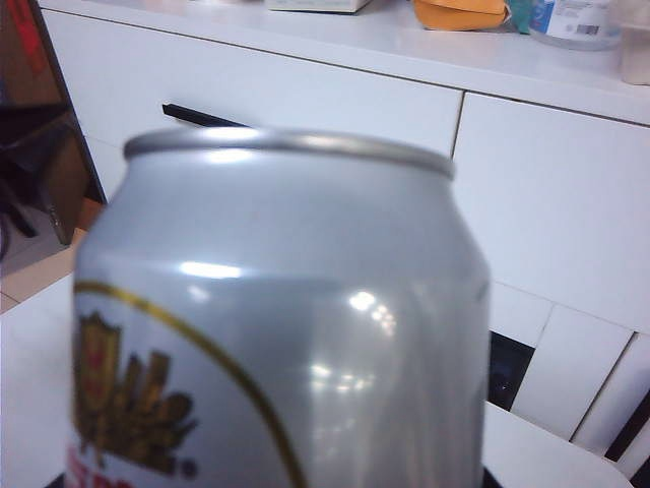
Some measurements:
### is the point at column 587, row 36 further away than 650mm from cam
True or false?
False.

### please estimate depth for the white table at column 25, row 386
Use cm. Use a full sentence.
In camera coordinates, the white table at column 25, row 386 has a depth of 51.4cm.

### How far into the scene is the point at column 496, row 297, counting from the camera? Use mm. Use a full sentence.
In camera coordinates, the point at column 496, row 297 has a depth of 495mm.

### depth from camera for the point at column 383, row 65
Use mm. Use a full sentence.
The camera is separated from the point at column 383, row 65 by 425mm.

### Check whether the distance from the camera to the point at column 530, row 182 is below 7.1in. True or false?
False.

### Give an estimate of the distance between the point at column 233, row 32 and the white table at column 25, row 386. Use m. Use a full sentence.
The 3D distance between the point at column 233, row 32 and the white table at column 25, row 386 comes to 0.451m.

